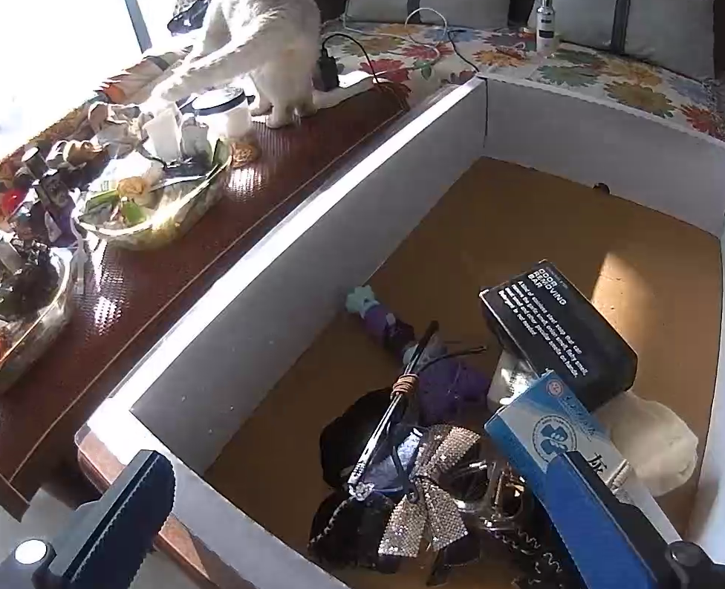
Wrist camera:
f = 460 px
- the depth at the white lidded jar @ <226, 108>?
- I'd estimate 0.647 m.
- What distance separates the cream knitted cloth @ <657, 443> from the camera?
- I'd say 0.203 m.
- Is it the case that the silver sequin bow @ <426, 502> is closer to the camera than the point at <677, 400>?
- yep
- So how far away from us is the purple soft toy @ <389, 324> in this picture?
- Around 0.313 m.
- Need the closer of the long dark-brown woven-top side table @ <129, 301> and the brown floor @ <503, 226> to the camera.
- It looks like the brown floor is nearer.
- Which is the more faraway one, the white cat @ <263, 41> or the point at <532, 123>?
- The white cat @ <263, 41>, it's more distant.
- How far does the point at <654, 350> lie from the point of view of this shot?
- It's 0.295 m away.
